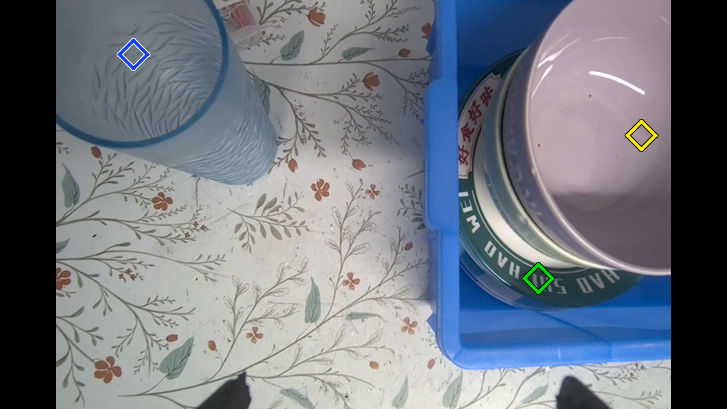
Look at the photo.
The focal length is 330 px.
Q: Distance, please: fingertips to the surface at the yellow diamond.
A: 238 mm
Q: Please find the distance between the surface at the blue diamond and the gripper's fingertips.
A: 226 mm
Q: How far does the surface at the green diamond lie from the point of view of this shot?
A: 258 mm
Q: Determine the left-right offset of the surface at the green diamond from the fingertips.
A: Right 112 mm
